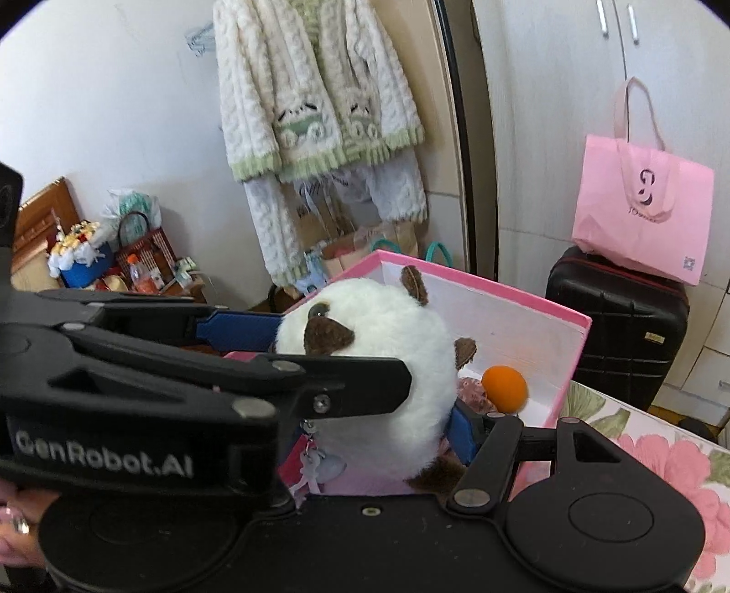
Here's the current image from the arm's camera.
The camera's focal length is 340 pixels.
how far is it the point at (x=386, y=206) to the point at (x=134, y=549)
(Unit: centimetres)

around 117 centimeters

depth from camera for the point at (x=419, y=321)
(Unit: centimetres)

around 12 centimeters

How far does the point at (x=414, y=506) lie from the point of view of this shot, in centimetres?

around 5 centimeters

How big is the depth gap between the point at (x=414, y=186) and the point at (x=134, y=549), in centimetres?

around 104 centimeters

What's the depth of the point at (x=386, y=206) in this frame, in centimetres?

around 111 centimeters

Which object, the point at (x=89, y=245) or the point at (x=360, y=430), has more distance to the camera?

the point at (x=89, y=245)

